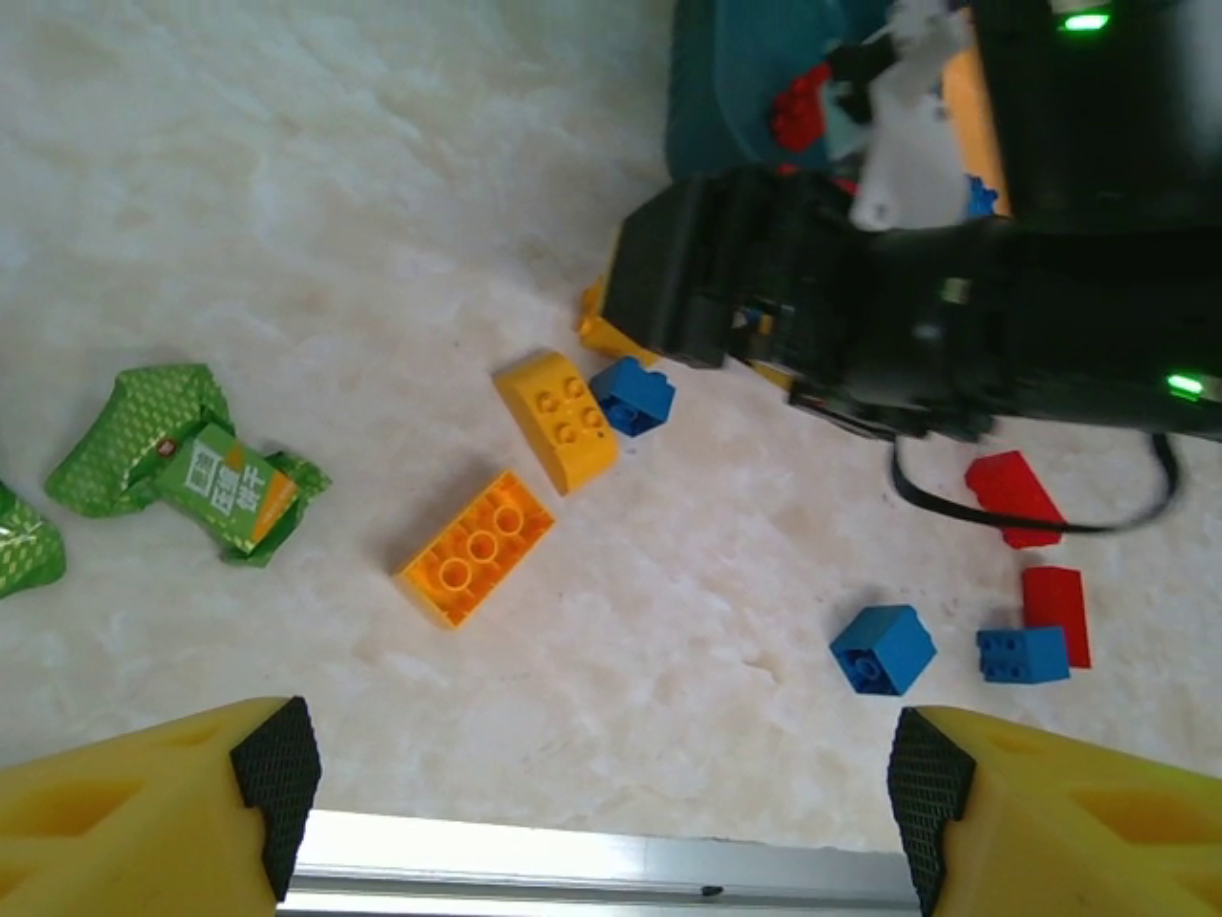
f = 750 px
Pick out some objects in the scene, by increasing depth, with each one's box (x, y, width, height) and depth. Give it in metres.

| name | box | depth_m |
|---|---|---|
| green snack packet | [46, 365, 284, 200] | 0.263 |
| yellow toy brick | [395, 470, 159, 159] | 0.310 |
| yellow toy brick | [496, 352, 123, 143] | 0.336 |
| blue toy brick | [590, 357, 86, 80] | 0.346 |
| blue toy brick | [831, 606, 105, 89] | 0.386 |
| blue toy brick | [976, 627, 93, 57] | 0.442 |
| blue toy brick | [666, 0, 224, 180] | 0.465 |
| red toy brick | [966, 451, 99, 97] | 0.473 |
| red toy brick | [1022, 565, 68, 104] | 0.480 |

